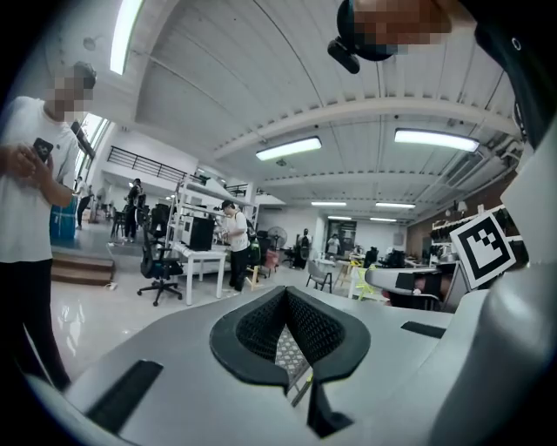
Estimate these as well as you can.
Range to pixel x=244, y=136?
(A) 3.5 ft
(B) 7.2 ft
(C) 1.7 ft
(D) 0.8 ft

(B) 7.2 ft

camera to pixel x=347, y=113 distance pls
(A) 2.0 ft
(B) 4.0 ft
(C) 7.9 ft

(B) 4.0 ft

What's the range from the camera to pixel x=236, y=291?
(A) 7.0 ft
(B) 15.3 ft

(A) 7.0 ft

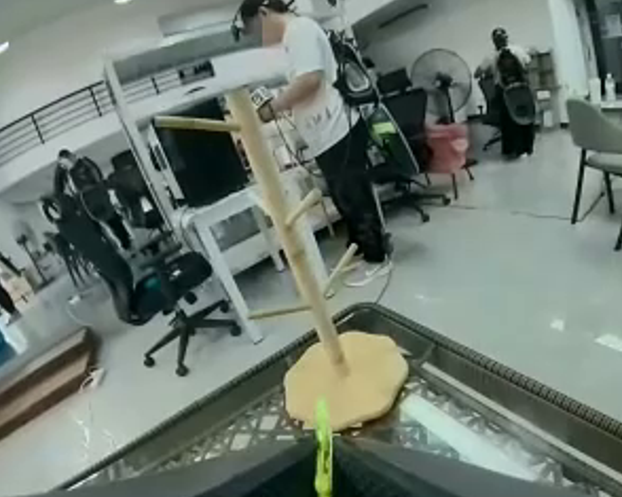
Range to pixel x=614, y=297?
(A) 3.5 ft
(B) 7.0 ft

(A) 3.5 ft

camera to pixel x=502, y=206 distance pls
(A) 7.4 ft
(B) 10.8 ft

(A) 7.4 ft

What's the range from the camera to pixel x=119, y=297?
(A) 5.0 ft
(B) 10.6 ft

(A) 5.0 ft

